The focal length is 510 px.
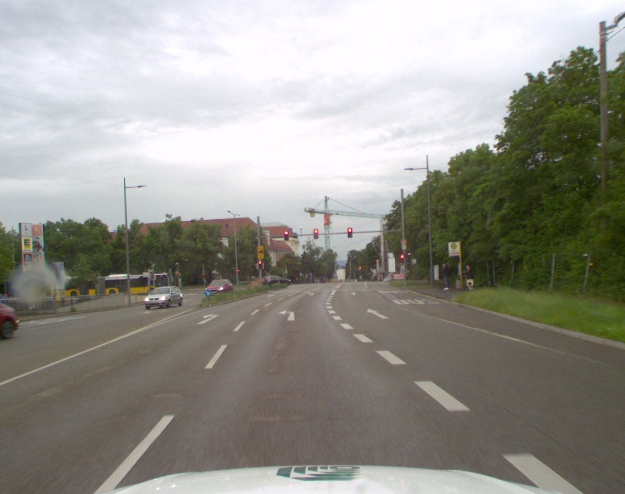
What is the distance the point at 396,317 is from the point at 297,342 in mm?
6917

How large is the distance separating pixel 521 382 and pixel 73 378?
6.74 m

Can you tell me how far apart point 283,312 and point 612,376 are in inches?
585

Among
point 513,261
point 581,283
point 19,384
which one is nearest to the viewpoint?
point 19,384

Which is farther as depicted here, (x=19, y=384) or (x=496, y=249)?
(x=496, y=249)

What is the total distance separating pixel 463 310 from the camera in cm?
1960

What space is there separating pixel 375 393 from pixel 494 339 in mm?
5849

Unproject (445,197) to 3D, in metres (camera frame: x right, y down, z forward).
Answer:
(12.51, -4.51, 48.13)

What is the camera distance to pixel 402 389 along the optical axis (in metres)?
6.46

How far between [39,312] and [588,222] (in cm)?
3028

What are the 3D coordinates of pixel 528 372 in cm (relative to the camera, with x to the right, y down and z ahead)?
(322, 186, 750)

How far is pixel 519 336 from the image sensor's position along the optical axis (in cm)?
1163

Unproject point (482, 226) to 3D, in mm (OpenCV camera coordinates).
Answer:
(11247, -1290, 33787)

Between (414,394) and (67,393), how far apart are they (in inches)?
183

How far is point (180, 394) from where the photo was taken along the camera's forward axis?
663 centimetres

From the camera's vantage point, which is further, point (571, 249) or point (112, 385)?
point (571, 249)

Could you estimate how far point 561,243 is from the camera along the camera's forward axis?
84.4 ft

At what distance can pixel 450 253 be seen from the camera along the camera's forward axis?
3533 cm

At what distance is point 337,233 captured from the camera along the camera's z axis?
53.2 m

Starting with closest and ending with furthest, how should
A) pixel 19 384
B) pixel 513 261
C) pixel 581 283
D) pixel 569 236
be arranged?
pixel 19 384, pixel 581 283, pixel 569 236, pixel 513 261

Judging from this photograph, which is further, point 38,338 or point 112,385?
point 38,338

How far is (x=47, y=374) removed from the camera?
8630 millimetres

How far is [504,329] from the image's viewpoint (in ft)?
42.8
